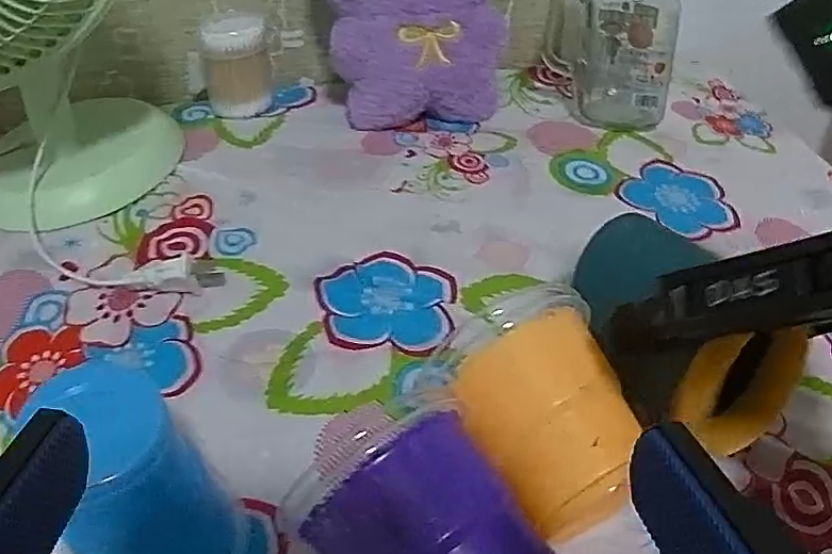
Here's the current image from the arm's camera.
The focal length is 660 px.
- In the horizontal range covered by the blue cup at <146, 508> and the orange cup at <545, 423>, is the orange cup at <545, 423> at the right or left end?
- Right
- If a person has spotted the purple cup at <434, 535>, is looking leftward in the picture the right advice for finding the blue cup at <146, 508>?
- Yes
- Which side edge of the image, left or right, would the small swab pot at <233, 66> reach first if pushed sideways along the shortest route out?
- Left
